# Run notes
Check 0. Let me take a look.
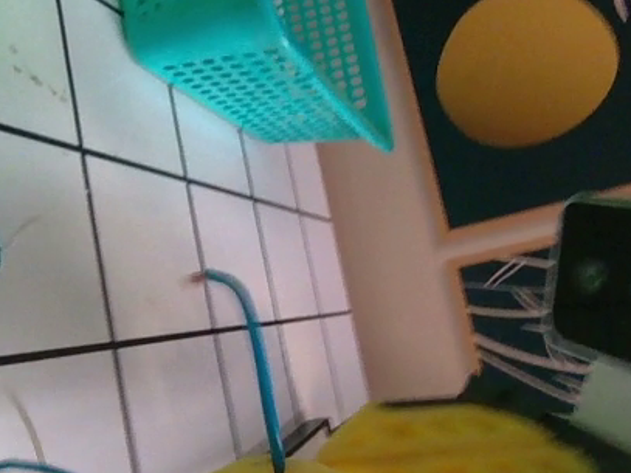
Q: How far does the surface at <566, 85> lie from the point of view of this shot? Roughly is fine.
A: approx. 27 inches
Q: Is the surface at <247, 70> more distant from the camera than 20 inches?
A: no
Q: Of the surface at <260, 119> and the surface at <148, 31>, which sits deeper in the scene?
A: the surface at <260, 119>
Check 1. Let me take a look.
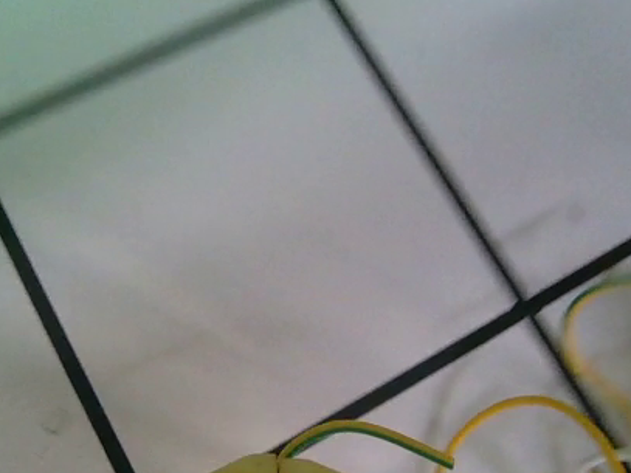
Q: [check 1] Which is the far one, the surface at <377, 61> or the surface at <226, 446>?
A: the surface at <377, 61>
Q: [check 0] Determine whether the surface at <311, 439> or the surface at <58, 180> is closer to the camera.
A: the surface at <58, 180>
